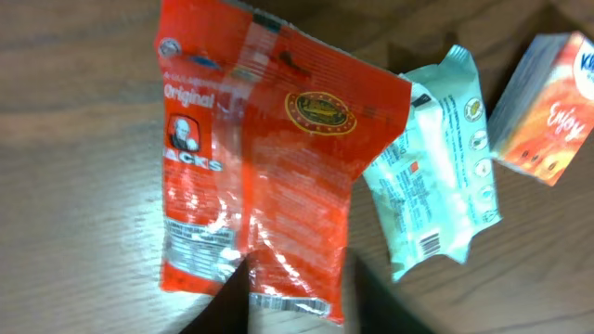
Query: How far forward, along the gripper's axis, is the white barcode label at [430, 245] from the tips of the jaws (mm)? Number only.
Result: 83
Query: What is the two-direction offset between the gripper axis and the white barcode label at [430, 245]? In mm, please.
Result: 87 right, 55 down
